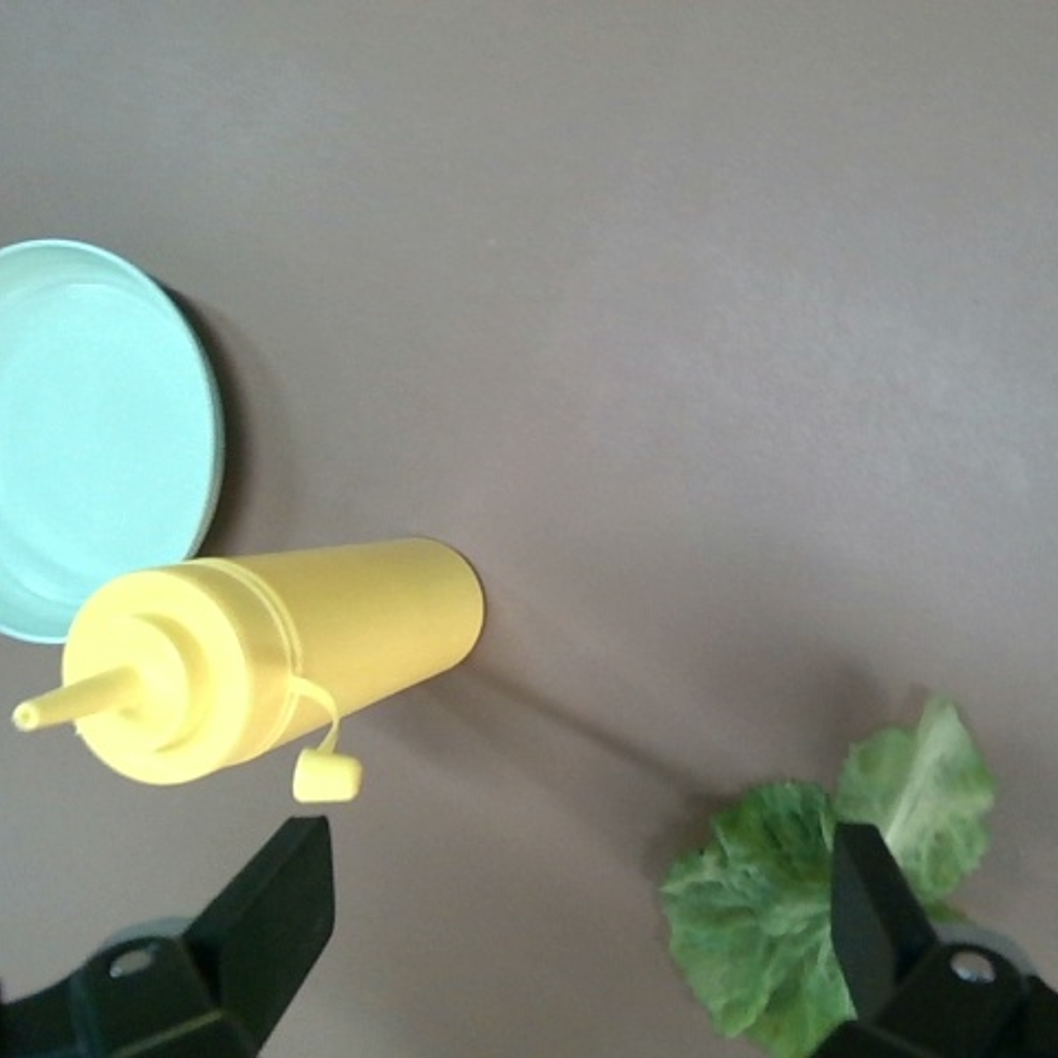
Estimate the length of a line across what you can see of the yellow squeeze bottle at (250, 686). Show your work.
True span ≈ 6.1 cm
Opposite edges: (239, 558), (257, 758)
Span in the image = √((257 - 239)² + (758 - 558)²) = 201 px
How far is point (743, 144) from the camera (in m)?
0.354
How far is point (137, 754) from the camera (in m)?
0.234
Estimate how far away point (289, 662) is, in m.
0.251
